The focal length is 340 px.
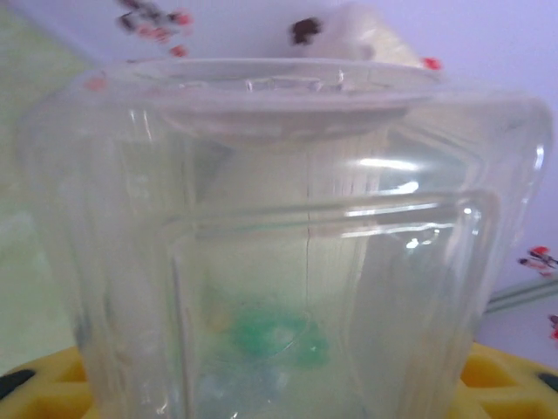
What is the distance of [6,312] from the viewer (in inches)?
11.32

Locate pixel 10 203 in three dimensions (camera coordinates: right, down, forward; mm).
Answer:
(-260, -5, 329)

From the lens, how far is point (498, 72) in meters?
0.45

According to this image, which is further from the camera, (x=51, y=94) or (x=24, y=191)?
(x=51, y=94)

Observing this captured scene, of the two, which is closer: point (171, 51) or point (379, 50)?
point (379, 50)

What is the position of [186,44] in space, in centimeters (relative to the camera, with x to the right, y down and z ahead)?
(-12.9, -22.8, 47.1)

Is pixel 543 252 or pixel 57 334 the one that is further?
pixel 543 252

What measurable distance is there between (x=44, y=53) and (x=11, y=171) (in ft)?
0.62

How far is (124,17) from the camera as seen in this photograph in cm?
45.6

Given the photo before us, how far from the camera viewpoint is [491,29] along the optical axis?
419 millimetres

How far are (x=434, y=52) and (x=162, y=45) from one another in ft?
1.21

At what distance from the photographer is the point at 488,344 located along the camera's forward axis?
78.5cm

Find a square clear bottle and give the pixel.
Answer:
(288,244)

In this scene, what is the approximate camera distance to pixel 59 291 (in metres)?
0.32

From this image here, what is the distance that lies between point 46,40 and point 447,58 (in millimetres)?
530

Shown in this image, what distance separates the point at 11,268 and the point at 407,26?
50.7 centimetres

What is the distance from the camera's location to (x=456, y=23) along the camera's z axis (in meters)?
0.42

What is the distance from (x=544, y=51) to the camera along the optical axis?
42.9 centimetres
